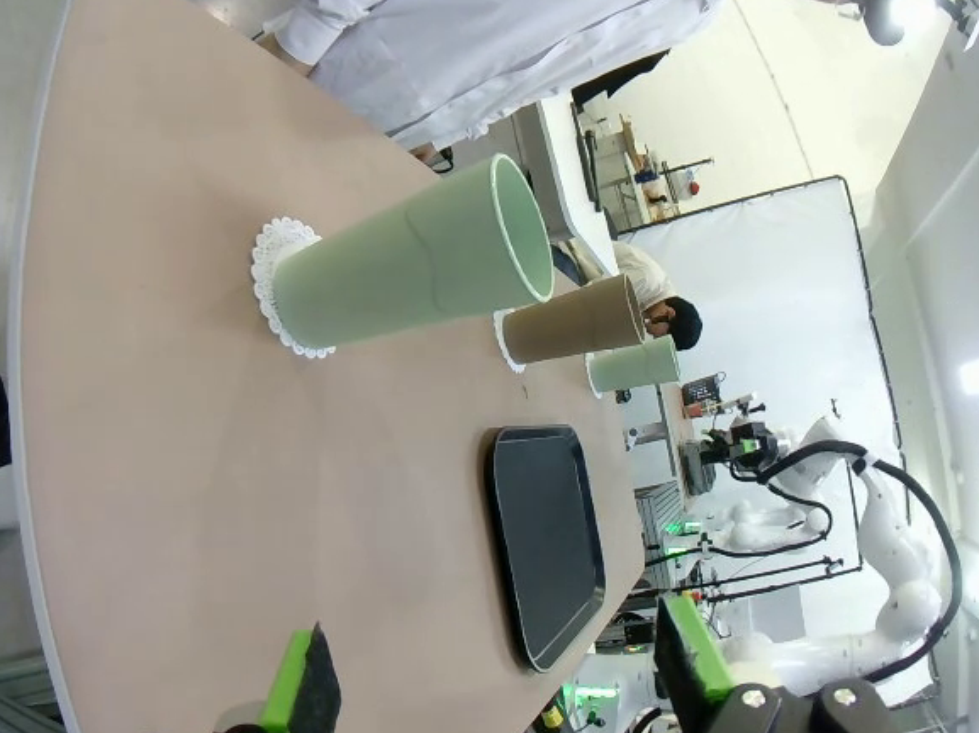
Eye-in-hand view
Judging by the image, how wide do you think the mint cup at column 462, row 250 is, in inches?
My estimate is 2.7 inches.
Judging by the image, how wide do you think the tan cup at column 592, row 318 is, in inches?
My estimate is 2.7 inches.
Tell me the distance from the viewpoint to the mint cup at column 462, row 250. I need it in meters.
I'd estimate 0.307 meters.
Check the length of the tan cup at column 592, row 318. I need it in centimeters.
Around 16.6 centimeters long.
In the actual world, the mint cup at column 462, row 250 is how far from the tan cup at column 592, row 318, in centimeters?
About 39.8 centimeters.
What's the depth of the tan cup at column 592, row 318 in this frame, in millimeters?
It's roughly 686 millimeters from the lens.
